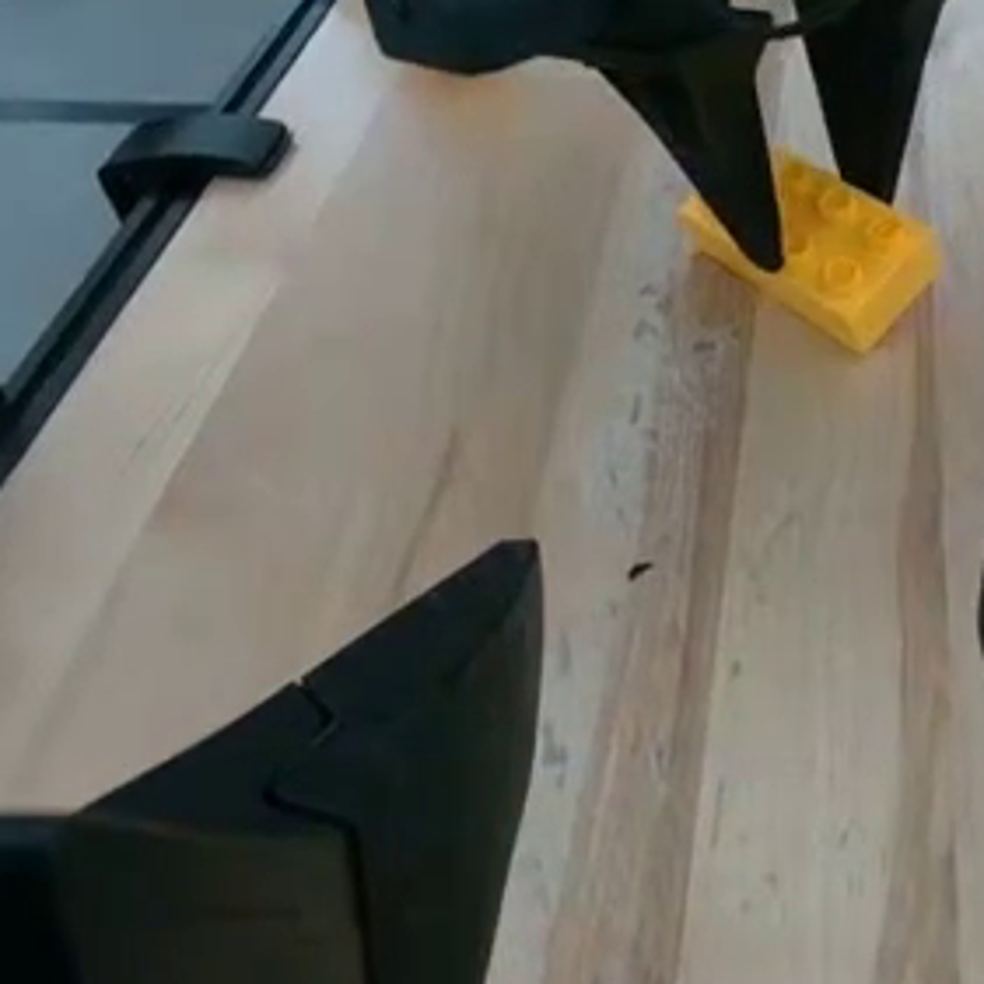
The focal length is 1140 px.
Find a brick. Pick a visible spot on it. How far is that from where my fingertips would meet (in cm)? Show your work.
Where the fingertips would meet: pixel (762, 579), depth ≈ 10.9 cm
Brick: pixel (828, 260), depth ≈ 29.4 cm
Forward = object depth - fingertip depth = 29.4 - 10.9 = 18.5 cm
Right of the fingertips ≈ 3.5 cm
Down from the fingertips ≈ -5.1 cm
Total distance = √(forward² + right² + down²) = √(18.5² + 3.5² + (-5.1)²) = 19.5 cm
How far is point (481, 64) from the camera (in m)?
0.216
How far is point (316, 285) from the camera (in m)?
0.329
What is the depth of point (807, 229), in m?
0.301
